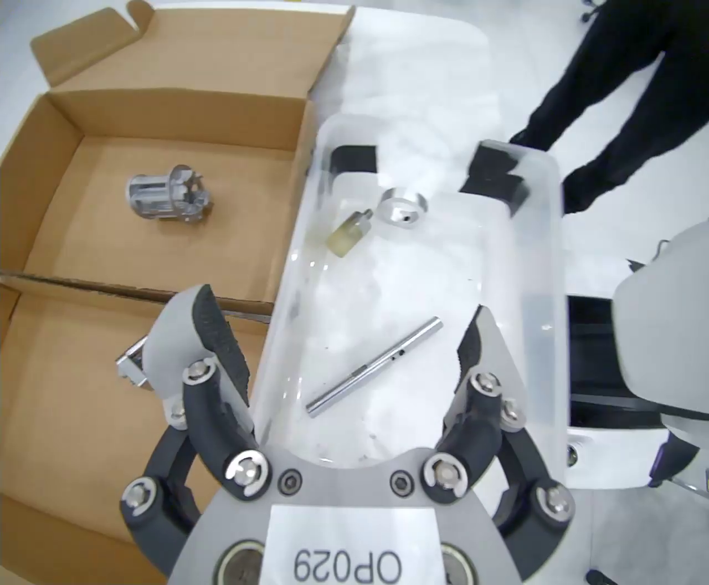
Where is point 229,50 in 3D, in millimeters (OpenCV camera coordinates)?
(-163, -354, 355)

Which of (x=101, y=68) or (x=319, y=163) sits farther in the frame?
(x=101, y=68)

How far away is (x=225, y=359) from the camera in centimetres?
9.3

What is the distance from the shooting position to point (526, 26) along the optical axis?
141.1 centimetres

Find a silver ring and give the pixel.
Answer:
(404, 207)

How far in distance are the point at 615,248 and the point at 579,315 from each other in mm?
745

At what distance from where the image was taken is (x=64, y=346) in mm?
252

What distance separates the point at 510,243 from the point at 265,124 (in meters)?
0.31

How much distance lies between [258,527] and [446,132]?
417 mm

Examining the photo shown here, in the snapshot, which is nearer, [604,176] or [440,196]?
[440,196]

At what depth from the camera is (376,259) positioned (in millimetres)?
287

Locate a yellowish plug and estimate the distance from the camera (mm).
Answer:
(349, 232), 272 mm

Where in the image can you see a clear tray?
[554,249]

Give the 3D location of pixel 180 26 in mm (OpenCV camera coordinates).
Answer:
(-252, -417, 368)

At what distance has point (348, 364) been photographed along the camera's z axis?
0.844 ft

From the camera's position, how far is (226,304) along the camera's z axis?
203 millimetres

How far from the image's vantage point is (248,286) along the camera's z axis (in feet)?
0.90

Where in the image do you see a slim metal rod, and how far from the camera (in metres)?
[378,364], 0.258 metres

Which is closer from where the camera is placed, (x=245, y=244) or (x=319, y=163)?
(x=319, y=163)

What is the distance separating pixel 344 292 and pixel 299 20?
43.7 cm

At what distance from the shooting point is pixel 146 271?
275 mm
